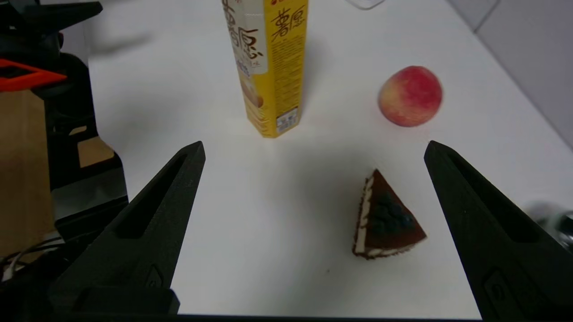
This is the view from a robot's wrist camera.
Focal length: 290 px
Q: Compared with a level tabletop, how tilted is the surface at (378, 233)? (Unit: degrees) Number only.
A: 12
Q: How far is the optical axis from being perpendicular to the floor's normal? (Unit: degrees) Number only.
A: 65
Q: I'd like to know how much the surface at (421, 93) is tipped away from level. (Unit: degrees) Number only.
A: 36
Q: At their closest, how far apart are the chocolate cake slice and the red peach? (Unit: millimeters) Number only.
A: 91
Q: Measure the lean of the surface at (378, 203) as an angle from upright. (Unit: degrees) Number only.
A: 76
